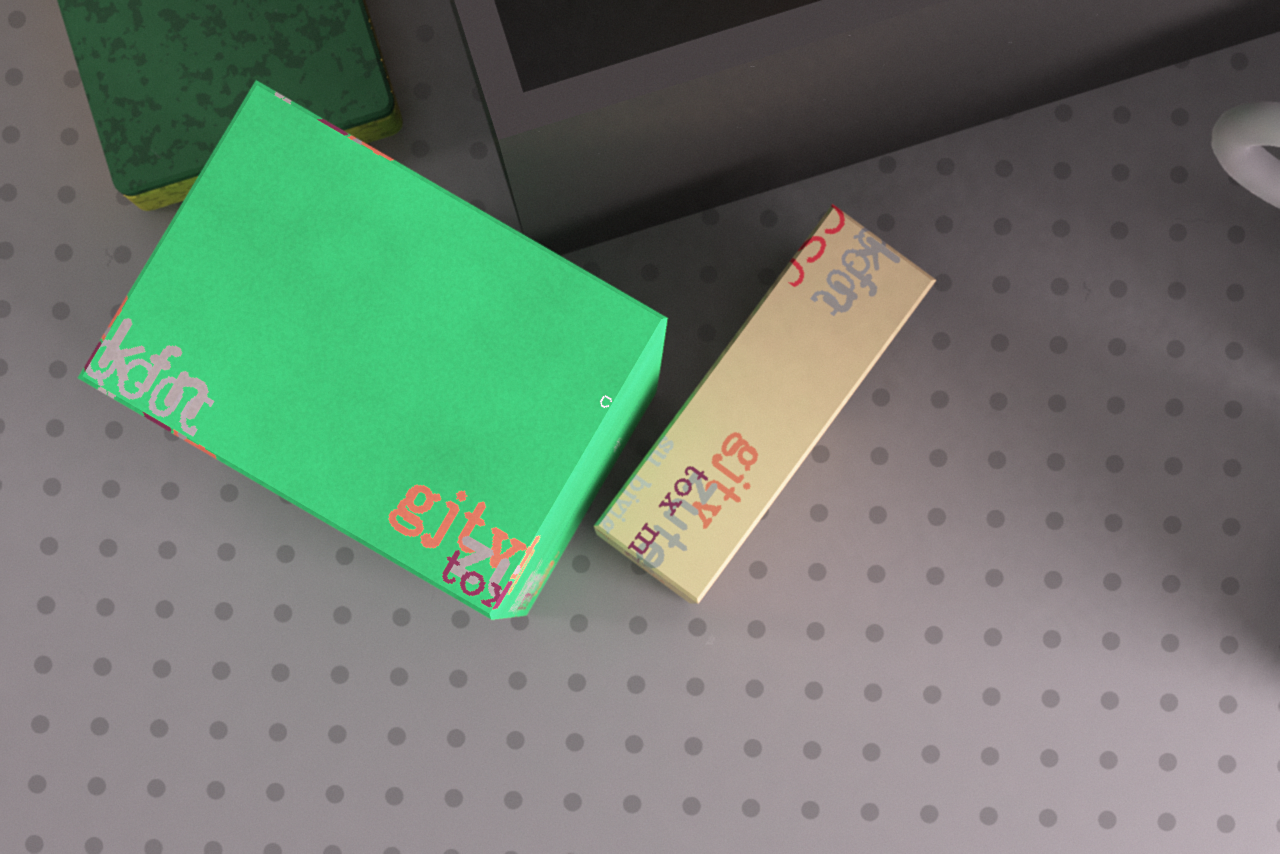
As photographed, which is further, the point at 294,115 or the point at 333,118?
the point at 333,118

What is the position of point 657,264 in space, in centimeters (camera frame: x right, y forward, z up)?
(0.4, 63.2, 4.1)

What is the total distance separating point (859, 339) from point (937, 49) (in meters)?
0.077

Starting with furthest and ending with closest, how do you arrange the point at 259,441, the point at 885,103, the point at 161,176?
the point at 161,176
the point at 885,103
the point at 259,441

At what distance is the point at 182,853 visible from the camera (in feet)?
2.039

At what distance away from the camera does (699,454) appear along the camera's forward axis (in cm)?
55.9

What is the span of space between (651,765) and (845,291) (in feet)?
0.447

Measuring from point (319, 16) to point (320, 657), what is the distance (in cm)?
15.6

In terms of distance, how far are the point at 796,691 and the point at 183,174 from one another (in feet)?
0.639

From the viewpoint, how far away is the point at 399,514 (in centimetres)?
46.2

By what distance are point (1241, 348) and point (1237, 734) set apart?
96 mm

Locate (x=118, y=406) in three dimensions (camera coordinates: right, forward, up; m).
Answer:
(-0.130, 0.629, 0.005)

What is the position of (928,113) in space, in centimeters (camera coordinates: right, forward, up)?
(6.7, 59.0, 7.3)

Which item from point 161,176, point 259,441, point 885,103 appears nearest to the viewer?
point 259,441

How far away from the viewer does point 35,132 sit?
63.4 cm

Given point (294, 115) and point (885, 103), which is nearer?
point (294, 115)

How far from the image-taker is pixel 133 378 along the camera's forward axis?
46.3cm

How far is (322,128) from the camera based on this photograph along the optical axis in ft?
1.531

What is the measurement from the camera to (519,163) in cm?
49.2

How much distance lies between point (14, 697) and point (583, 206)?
19.2 centimetres

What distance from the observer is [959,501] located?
24.75 inches

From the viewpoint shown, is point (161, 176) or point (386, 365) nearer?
point (386, 365)

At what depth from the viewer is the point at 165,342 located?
464 millimetres
